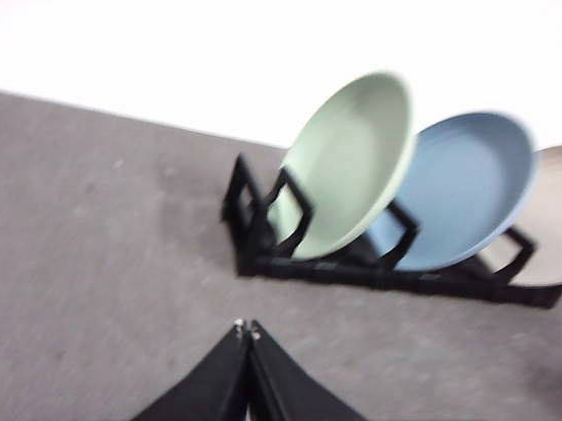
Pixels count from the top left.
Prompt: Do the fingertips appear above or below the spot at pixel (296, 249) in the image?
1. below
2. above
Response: 1

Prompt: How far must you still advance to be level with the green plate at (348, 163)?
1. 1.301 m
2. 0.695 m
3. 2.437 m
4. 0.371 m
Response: 4

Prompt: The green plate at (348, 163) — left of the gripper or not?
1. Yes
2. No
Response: 2

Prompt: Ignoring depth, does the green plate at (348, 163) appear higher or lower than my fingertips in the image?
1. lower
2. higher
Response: 2

